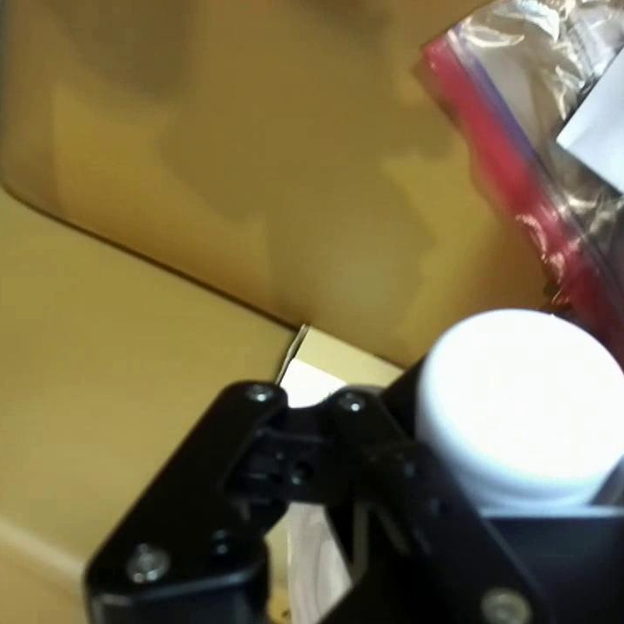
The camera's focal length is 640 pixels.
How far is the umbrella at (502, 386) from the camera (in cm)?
11.1
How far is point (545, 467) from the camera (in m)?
0.10
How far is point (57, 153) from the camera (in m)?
0.48
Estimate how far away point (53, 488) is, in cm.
35.4
